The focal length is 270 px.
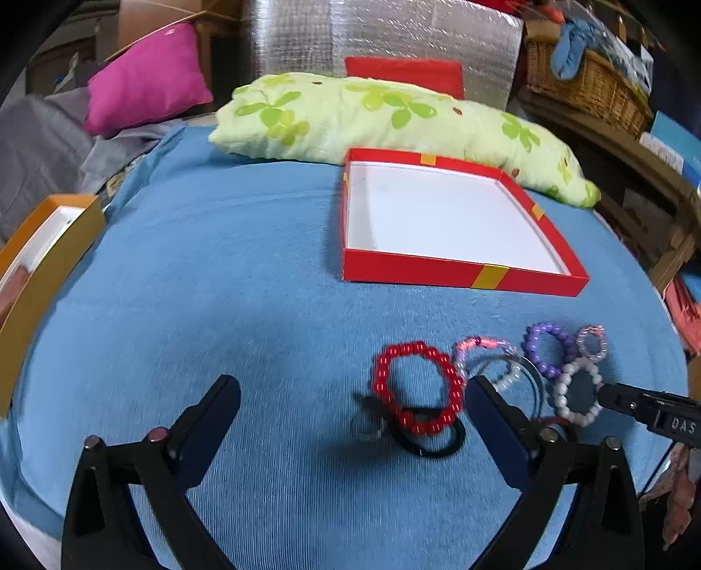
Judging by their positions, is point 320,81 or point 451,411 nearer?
point 451,411

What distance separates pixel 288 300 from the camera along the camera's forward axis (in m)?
0.20

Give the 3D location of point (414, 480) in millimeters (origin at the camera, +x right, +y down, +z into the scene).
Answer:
(36, 102, 125)

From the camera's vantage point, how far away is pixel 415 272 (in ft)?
0.67

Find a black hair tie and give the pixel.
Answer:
[432,441]

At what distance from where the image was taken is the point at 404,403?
0.15 meters

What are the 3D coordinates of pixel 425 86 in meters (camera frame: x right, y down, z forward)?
(0.252, -0.718, 0.661)

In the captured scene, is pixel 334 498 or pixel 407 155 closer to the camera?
pixel 334 498

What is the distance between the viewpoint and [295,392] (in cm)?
15.6

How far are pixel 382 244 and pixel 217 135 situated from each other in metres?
0.34

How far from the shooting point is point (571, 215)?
1.235 ft

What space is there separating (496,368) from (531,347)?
3.8 centimetres

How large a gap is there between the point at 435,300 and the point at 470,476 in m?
0.14

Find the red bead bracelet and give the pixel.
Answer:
(418, 387)

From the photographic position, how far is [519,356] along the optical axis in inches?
6.86

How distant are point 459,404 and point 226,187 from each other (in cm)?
38.5

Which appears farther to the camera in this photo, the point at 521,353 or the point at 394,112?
the point at 394,112

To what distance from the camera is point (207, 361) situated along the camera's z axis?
164 millimetres

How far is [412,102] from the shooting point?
33.4cm
